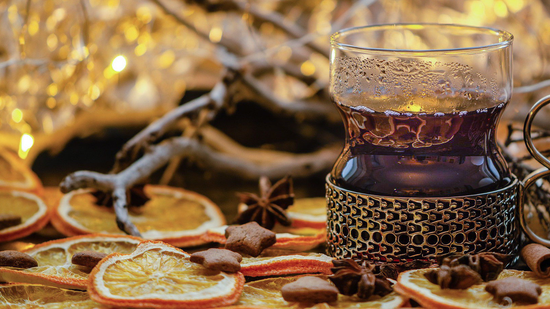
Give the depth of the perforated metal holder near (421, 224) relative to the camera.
35.3 cm.

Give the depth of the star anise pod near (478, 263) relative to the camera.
34.3 cm.

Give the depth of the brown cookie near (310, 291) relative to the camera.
33.3 cm.

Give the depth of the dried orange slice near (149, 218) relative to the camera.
43.4 cm.

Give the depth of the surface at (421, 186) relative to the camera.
35.4 cm.

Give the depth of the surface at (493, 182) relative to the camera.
36.2 cm.

